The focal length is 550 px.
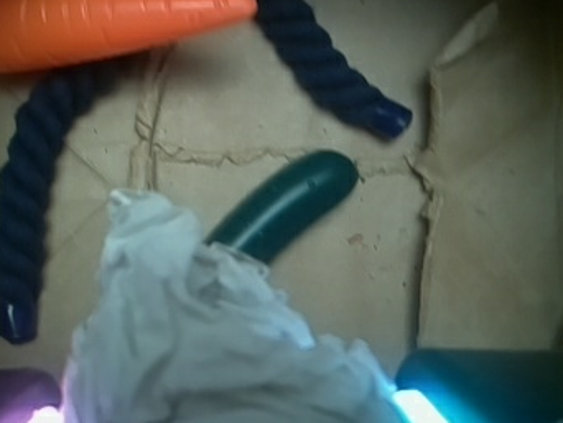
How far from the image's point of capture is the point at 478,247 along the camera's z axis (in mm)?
219

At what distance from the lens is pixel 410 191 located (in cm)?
22.0

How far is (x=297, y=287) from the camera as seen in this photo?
0.215 m

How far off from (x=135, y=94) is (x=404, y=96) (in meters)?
0.103

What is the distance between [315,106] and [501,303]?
0.344ft

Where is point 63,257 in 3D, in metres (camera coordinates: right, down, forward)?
(-0.082, 0.018, 0.199)

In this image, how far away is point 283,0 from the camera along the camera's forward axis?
193 mm

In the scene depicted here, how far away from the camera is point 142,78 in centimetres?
20.3

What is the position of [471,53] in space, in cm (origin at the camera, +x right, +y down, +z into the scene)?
(6.8, -5.6, 20.0)

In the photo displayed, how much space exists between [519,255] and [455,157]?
1.83 inches

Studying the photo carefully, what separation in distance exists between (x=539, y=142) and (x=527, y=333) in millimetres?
74

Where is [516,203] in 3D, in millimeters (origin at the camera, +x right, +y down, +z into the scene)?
(91, -3, 220)

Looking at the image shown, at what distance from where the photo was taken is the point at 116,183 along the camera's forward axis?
203 mm

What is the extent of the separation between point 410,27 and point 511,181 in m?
0.071

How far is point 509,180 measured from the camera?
219mm

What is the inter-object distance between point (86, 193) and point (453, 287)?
5.74 inches

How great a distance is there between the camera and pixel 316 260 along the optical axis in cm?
21.5

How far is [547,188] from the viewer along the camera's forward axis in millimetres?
222
